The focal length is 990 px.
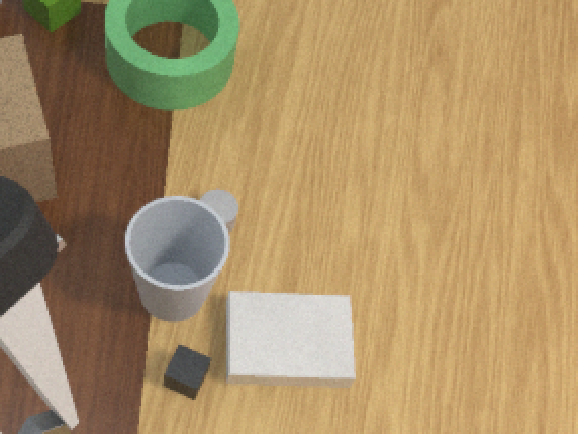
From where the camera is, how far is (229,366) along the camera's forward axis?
696 mm

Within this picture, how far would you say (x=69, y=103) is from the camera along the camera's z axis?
0.803 metres

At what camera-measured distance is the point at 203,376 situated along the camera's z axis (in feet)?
2.252

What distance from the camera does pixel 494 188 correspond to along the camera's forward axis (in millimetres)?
823

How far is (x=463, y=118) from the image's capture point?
2.798 ft
